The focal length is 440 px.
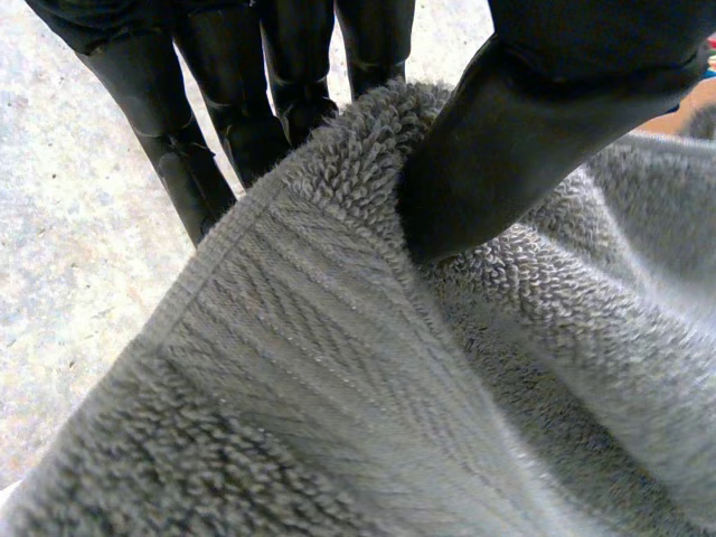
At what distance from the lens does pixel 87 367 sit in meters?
0.547

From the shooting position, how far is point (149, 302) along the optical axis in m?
0.589

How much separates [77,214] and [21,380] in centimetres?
20.6

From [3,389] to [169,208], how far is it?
285 millimetres

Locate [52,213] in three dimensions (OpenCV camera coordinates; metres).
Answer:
(-0.367, -0.071, 0.521)

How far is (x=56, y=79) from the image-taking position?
0.519 m

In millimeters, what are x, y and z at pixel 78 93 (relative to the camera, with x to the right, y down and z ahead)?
(-343, -219, 533)

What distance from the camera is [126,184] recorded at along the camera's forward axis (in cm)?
56.8

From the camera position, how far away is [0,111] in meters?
0.490

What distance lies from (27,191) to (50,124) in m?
0.085

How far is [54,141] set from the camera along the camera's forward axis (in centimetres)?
51.9

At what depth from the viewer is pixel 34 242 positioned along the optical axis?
1.678 feet

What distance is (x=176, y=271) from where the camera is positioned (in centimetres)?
60.8

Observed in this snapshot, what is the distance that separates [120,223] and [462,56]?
762 millimetres

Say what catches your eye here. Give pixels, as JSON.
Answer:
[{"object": "towel", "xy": [337, 370]}]
